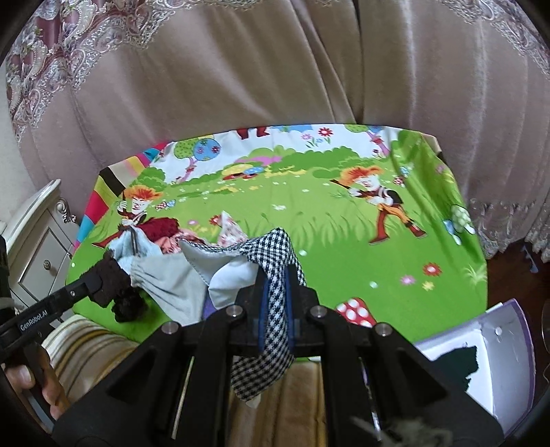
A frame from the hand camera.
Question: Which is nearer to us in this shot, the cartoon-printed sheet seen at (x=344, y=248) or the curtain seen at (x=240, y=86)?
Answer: cartoon-printed sheet

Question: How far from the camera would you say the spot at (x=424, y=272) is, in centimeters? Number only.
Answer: 25.7

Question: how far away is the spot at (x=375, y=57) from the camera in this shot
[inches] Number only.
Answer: 16.0

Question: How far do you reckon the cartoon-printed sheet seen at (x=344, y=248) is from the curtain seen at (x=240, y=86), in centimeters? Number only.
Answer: 51.1

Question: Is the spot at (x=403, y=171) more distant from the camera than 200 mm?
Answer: yes

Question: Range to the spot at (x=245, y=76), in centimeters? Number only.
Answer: 49.8

